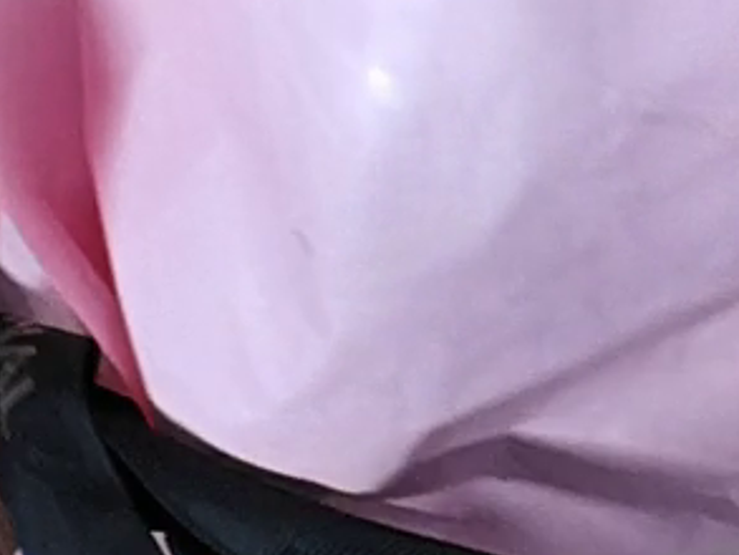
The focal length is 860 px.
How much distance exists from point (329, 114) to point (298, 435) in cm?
4.0

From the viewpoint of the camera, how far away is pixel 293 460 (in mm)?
102

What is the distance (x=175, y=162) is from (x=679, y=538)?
0.081m

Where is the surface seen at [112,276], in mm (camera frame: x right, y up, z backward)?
(-37, -1, -119)

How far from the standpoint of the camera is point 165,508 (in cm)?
11.4

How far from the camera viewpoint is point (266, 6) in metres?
0.079

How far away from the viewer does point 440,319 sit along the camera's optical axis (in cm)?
8.5

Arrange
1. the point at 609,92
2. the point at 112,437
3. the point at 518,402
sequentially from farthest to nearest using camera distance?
the point at 112,437 > the point at 518,402 > the point at 609,92

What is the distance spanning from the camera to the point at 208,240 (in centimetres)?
9.8

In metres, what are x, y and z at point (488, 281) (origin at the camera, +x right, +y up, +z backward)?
(0.011, 0.000, -0.081)

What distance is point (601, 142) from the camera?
0.234 feet

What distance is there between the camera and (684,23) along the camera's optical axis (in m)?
0.064

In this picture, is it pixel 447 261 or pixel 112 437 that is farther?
pixel 112 437

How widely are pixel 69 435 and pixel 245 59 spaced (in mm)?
64

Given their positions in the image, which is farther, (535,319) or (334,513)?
(334,513)

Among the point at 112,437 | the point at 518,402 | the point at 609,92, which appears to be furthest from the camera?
the point at 112,437

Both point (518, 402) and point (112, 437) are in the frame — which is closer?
point (518, 402)

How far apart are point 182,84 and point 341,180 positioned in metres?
0.027

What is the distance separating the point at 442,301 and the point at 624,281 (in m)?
0.018

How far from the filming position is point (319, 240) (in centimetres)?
8.4

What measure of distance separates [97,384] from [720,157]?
93mm

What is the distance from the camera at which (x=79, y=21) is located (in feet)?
0.363

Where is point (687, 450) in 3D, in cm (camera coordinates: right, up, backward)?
(3.7, -2.2, -9.6)
